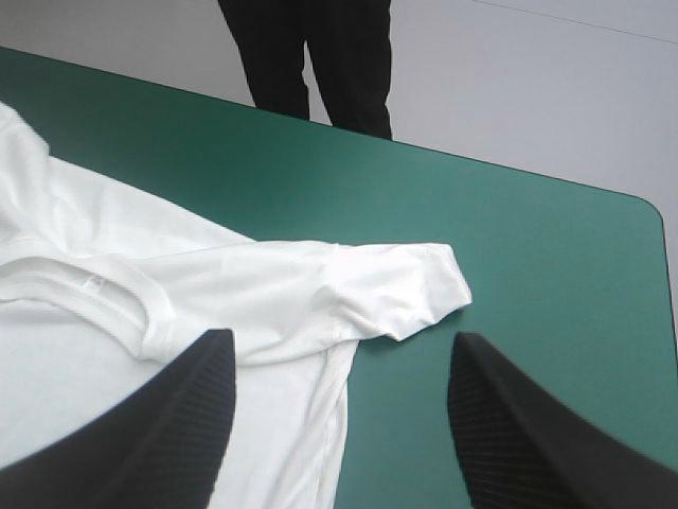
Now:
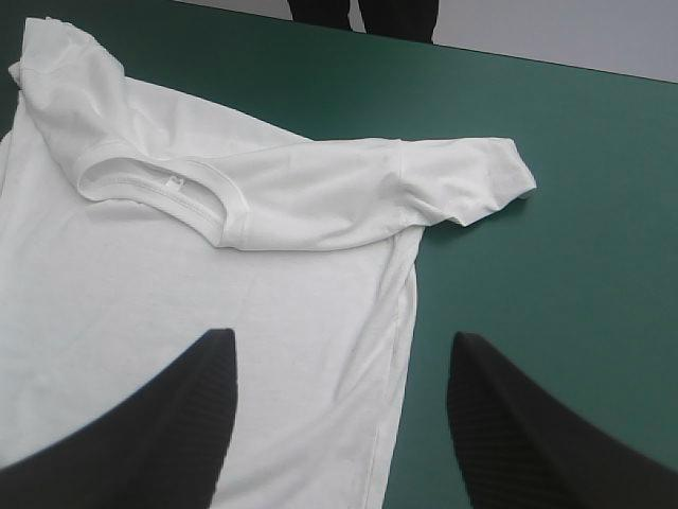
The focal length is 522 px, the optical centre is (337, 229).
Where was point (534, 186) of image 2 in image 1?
[470, 301]
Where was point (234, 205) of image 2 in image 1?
[158, 312]
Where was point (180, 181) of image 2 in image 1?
[100, 282]
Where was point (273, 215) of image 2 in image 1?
[200, 324]
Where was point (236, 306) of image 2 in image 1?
hidden
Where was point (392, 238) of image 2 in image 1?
[325, 351]
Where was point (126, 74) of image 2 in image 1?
[51, 154]
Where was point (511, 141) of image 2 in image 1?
[449, 248]
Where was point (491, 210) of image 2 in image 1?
[426, 323]
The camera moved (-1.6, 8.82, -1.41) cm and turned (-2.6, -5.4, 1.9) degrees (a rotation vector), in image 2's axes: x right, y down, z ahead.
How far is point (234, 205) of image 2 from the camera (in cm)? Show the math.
Same point in image 1: (158, 312)
Lens distortion: small
Corrected for the turn = (158, 312) rotated by (2.6, 5.4, -1.9) degrees = (215, 291)
Disparity in y = 291 − 205 = 86 px
Pixels from centre = 291 − 229 = 62 px
Depth = (focal length × move down − pixels from centre × move ahead) ÷ disparity = (522 × 8.82 − 62 × (-1.41)) ÷ 86 = (4604.04 − (-87.42)) ÷ 86 = 4691.46 ÷ 86 = 54.6 cm
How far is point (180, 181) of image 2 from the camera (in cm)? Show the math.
Same point in image 1: (100, 282)
Lens distortion: small
Corrected for the turn = (100, 282) rotated by (2.6, 5.4, -1.9) degrees = (159, 263)
Disparity in y = 263 − 181 = 82 px
Pixels from centre = 263 − 229 = 34 px
Depth = (focal length × move down − pixels from centre × move ahead) ÷ disparity = (522 × 8.82 − 34 × (-1.41)) ÷ 82 = (4604.04 − (-47.94)) ÷ 82 = 4651.98 ÷ 82 = 56.7 cm
